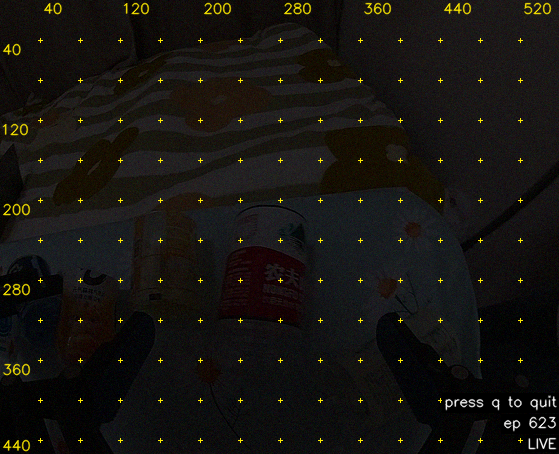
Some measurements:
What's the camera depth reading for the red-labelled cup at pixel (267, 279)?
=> approx. 173 millimetres
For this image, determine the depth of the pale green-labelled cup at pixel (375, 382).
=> approx. 135 millimetres
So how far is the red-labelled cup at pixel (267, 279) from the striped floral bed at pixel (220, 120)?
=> approx. 591 millimetres
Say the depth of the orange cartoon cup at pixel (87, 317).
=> approx. 163 millimetres
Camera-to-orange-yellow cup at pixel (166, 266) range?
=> approx. 182 millimetres
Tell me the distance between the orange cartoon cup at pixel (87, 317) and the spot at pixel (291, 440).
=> approx. 195 millimetres
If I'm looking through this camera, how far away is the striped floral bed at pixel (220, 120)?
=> approx. 649 millimetres
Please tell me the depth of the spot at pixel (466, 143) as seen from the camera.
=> approx. 536 millimetres
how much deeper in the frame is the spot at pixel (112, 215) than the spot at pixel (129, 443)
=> approx. 327 millimetres
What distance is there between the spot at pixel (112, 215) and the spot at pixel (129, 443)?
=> approx. 451 millimetres
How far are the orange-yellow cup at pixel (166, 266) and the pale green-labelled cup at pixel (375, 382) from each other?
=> approx. 165 millimetres
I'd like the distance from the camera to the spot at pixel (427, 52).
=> approx. 554 millimetres
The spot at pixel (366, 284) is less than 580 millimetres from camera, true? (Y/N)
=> Y
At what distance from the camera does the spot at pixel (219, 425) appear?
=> approx. 167 millimetres
